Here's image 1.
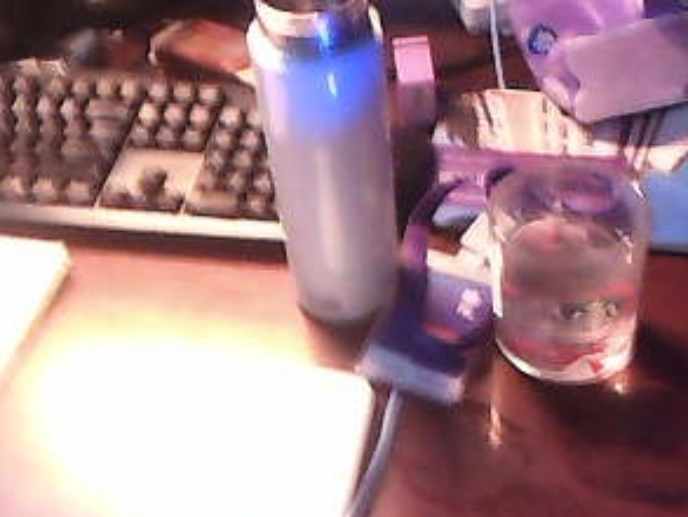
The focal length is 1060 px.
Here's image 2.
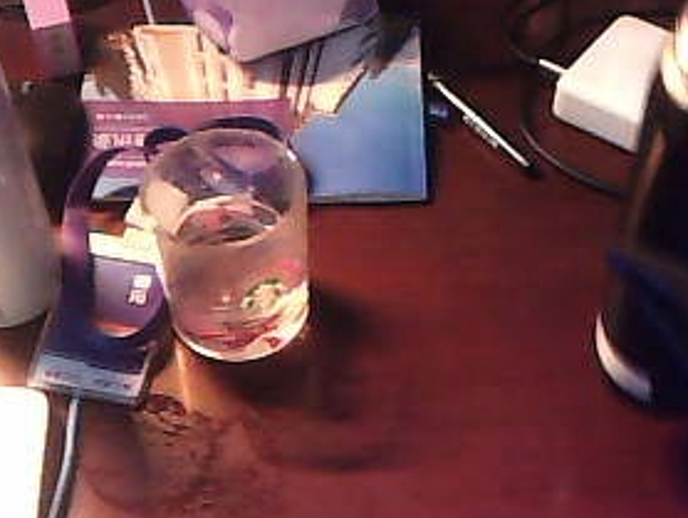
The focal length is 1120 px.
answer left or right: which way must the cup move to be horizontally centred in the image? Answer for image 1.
Left.
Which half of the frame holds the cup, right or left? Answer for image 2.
Left.
